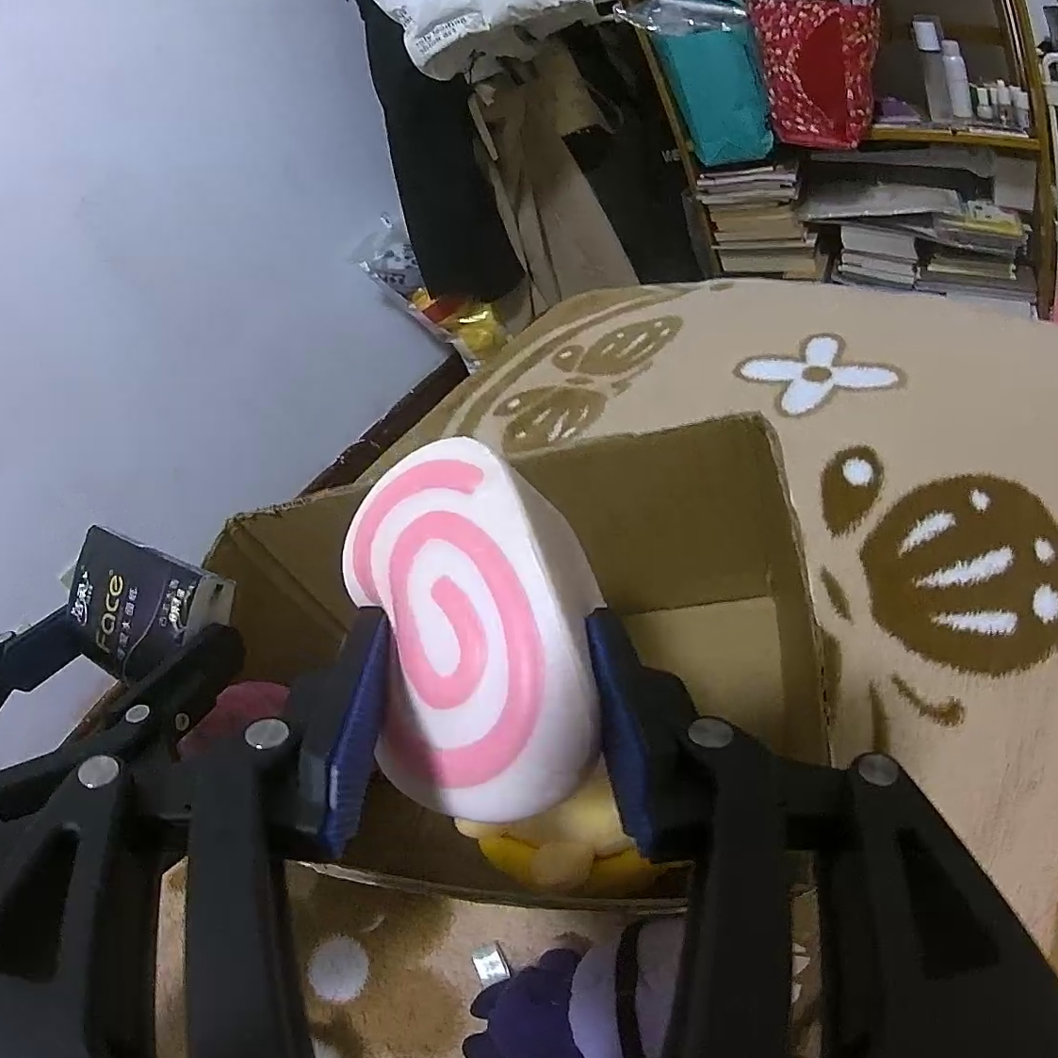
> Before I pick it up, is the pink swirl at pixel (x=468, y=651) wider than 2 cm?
yes
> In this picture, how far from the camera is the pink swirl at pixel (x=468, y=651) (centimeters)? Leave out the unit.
10.1
